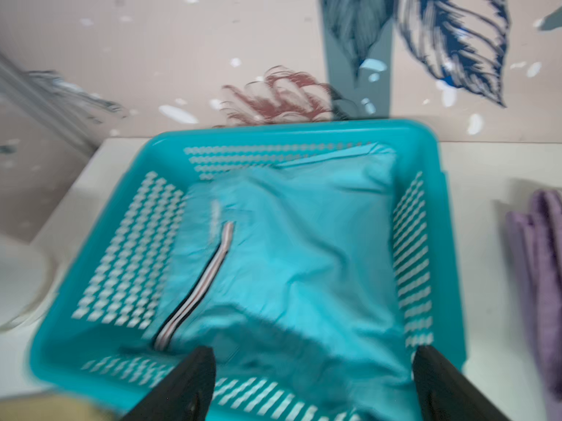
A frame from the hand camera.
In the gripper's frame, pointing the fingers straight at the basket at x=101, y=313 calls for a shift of 21 cm to the left and 10 cm down.
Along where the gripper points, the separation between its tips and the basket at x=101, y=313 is 12 cm.
